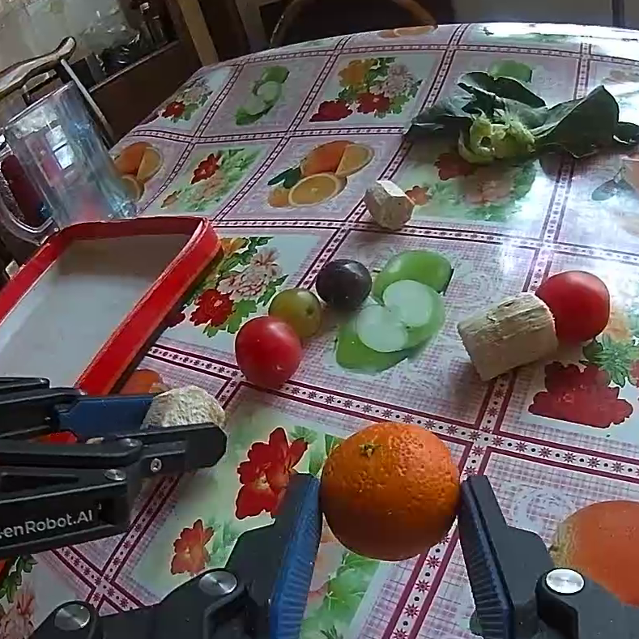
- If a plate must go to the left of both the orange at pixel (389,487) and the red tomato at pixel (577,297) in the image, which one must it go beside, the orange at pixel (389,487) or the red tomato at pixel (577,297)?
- The orange.
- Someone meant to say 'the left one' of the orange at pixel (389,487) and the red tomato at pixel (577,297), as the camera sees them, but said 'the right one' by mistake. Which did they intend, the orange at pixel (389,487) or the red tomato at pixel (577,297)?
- The orange.
